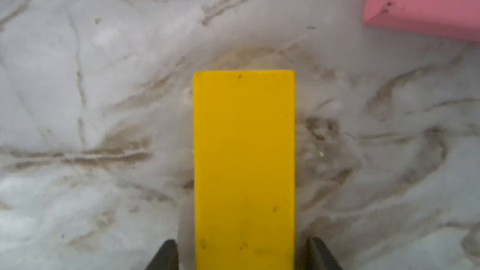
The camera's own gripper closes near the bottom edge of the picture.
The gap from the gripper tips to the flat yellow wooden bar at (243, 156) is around 4 centimeters.
